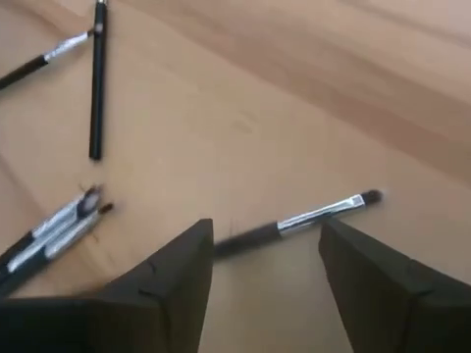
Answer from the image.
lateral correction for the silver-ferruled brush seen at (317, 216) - right
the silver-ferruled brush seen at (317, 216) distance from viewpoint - 11 cm
